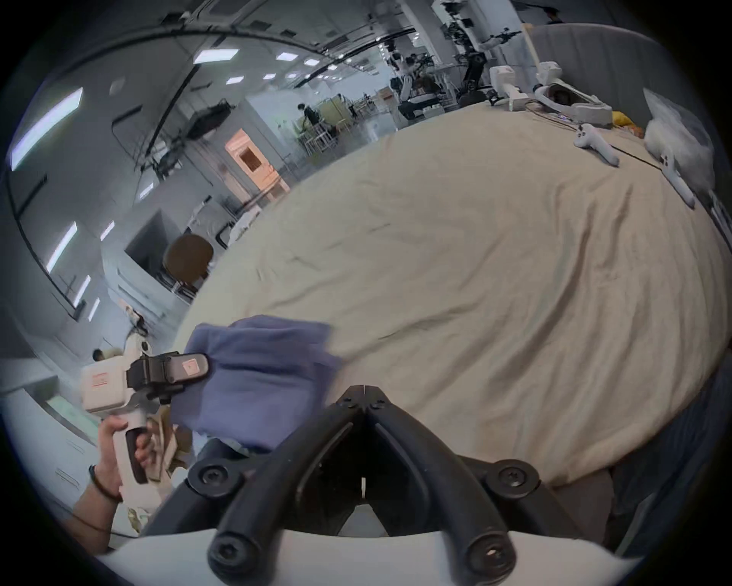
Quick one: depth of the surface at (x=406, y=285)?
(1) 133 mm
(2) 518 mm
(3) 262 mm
3
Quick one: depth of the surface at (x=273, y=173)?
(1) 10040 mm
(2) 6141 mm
2
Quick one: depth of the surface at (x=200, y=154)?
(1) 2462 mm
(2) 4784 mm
2
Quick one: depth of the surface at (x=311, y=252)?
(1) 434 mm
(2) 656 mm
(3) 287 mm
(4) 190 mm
1
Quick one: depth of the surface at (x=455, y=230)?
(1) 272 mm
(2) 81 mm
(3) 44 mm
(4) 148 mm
1
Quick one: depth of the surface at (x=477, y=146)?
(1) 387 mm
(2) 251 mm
1
